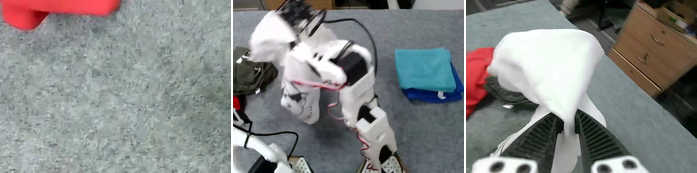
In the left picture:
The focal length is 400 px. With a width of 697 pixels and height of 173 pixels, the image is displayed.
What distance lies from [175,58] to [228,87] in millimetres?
31

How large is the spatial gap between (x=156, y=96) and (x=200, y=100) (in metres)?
0.022

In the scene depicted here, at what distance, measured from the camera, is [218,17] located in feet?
0.644

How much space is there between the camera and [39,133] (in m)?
0.211

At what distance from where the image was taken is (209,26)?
0.197 m

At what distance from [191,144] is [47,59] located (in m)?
0.087

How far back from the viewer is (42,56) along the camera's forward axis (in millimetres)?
199

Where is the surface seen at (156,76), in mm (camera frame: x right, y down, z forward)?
(20, -5, 203)

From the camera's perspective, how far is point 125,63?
201 millimetres

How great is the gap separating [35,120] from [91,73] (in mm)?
39

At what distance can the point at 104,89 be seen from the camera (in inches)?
8.05

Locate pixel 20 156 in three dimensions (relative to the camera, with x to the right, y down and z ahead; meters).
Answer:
(-0.051, 0.038, 0.214)

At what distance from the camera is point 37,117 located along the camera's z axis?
208 millimetres

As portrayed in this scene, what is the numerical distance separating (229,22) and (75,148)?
99 millimetres

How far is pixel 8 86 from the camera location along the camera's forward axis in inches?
8.01

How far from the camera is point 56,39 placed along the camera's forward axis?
197 millimetres

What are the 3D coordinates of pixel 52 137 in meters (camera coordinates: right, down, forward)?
(-0.034, 0.027, 0.211)

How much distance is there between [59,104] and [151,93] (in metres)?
0.047
